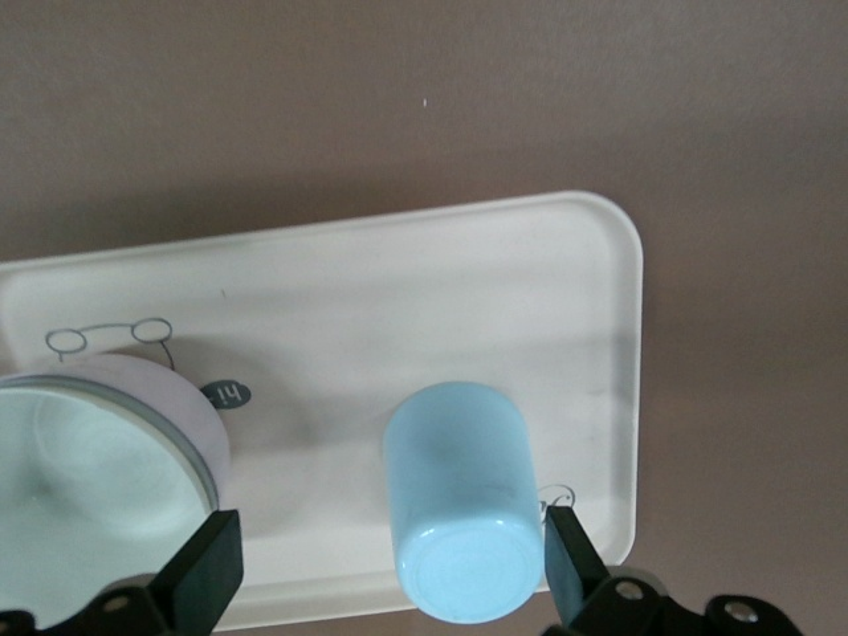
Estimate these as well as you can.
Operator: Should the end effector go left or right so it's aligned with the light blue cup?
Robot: Right
